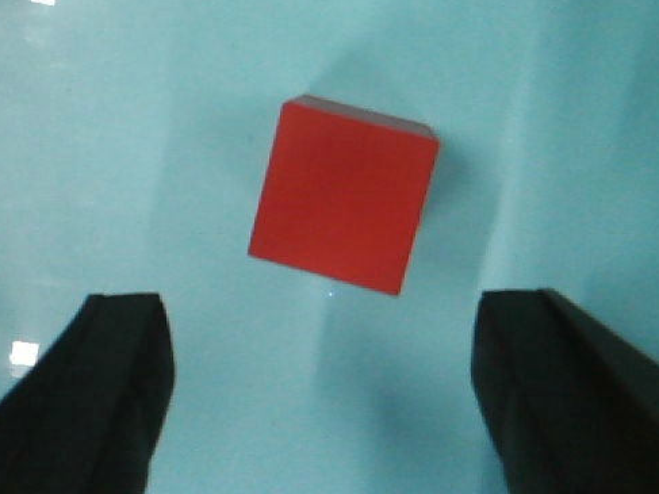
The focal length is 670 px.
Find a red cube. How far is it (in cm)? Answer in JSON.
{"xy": [347, 180], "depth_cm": 14.5}
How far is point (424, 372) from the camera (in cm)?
19.7
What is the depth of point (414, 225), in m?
0.144
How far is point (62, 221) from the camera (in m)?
0.204
